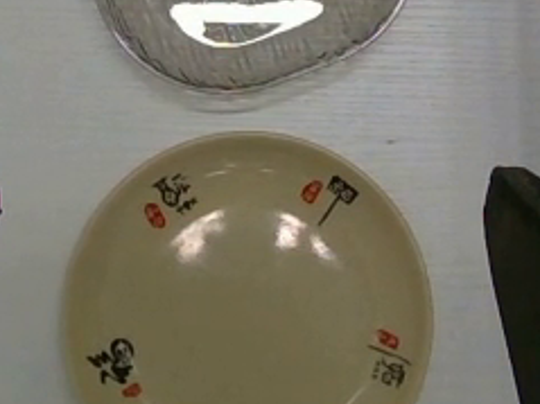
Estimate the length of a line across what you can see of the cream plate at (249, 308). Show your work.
True span ≈ 15.1 cm
Edges: (64, 322), (430, 322)
Span in pixels = 430 - 64 = 366 px
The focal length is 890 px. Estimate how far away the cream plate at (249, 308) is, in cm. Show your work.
Depth = focal length * true span / span in pixels = 890 * 15.1 / 366 = 36.7 cm
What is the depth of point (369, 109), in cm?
39.4
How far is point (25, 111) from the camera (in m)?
0.390
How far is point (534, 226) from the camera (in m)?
0.122
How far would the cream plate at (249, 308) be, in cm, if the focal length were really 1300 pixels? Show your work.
Depth = focal length * true span / span in pixels = 1300 * 15.1 / 366 = 53.6 cm
